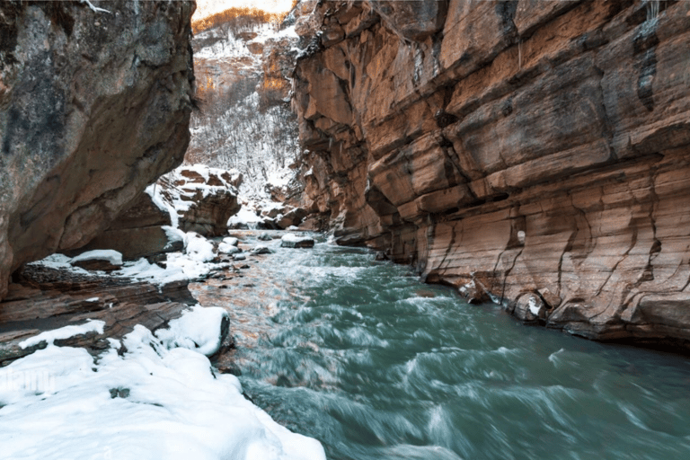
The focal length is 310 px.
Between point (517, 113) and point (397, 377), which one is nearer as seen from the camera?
point (397, 377)

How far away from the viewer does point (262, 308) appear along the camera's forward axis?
27.8 feet

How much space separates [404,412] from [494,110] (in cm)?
700

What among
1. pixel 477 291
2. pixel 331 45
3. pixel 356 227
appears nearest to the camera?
pixel 477 291

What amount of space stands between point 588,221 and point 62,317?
9522 mm

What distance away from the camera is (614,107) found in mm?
5496

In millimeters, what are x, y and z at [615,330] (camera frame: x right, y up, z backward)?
(4810, -1779, -5465)

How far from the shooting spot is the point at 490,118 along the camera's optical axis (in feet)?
25.1

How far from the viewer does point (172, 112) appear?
6527 millimetres

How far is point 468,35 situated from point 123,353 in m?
9.53

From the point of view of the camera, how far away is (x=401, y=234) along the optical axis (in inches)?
576

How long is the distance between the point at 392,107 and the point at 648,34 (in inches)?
271

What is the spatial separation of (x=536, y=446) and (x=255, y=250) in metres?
17.3

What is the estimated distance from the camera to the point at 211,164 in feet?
232

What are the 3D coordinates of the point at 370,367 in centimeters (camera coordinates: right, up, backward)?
(44, -236, -526)

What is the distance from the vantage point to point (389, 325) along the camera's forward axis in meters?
7.11

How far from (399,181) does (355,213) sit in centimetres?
977

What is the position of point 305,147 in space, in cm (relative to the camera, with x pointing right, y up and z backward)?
(-290, 609, -2281)

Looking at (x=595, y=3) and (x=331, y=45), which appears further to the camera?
(x=331, y=45)

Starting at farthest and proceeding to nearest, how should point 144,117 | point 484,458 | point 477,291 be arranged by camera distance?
1. point 477,291
2. point 144,117
3. point 484,458

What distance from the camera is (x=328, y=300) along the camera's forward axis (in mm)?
9133

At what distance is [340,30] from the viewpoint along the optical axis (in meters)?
16.1
